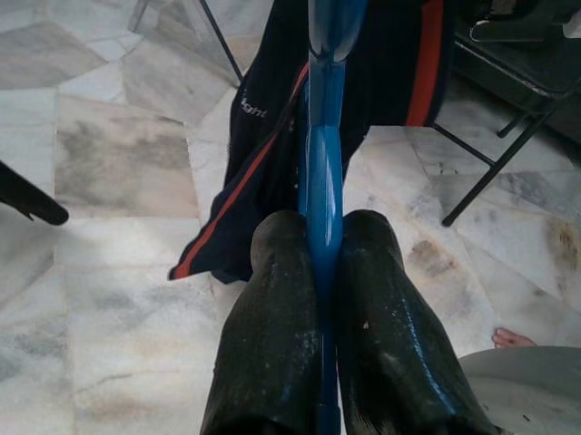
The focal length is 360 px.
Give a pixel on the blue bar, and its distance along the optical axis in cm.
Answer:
[325, 180], 8.8 cm

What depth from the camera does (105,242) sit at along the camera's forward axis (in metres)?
0.767

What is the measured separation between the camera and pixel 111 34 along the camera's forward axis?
1051 mm

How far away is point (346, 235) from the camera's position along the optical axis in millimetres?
83

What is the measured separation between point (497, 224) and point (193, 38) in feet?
3.345

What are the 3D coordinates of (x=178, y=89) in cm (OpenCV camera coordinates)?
(-30.6, -35.2, 99.6)

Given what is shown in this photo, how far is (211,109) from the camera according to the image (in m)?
0.983

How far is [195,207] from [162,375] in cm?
35.9

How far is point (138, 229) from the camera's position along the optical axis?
2.601 ft

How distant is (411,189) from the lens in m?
0.966

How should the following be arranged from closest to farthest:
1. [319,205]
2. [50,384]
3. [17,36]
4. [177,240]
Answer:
[319,205] < [50,384] < [177,240] < [17,36]

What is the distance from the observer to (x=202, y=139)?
933 mm

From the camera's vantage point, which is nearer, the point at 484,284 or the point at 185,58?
the point at 484,284

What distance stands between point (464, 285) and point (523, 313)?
152 mm

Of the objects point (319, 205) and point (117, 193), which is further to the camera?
point (117, 193)

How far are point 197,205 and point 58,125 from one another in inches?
15.88

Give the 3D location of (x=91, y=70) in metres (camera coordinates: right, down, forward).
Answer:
(-0.537, -0.398, 0.977)

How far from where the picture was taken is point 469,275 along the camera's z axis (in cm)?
87.5
